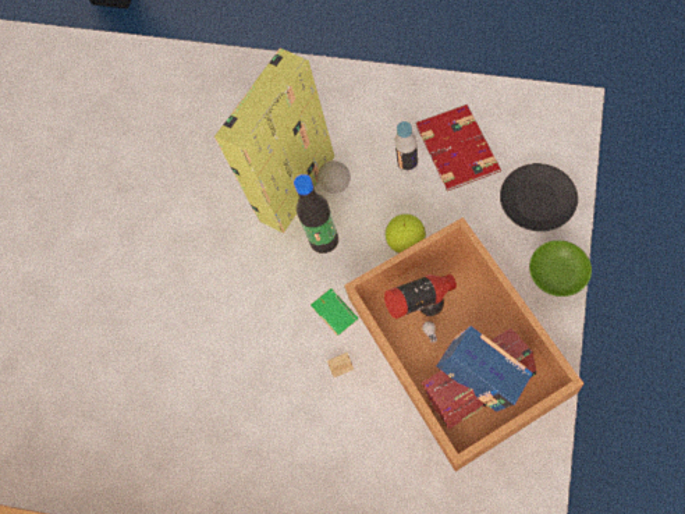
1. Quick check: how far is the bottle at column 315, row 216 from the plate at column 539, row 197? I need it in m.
approx. 0.46 m
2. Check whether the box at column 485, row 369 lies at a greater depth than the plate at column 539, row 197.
no
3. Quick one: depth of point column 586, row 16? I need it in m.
approx. 2.46 m
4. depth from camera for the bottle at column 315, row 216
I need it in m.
approx. 1.33 m
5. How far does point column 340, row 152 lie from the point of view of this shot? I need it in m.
approx. 1.56 m
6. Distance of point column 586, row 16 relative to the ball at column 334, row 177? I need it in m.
approx. 1.48 m
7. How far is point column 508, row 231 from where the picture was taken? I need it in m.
approx. 1.43 m
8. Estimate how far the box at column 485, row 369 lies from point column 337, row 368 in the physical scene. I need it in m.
approx. 0.29 m
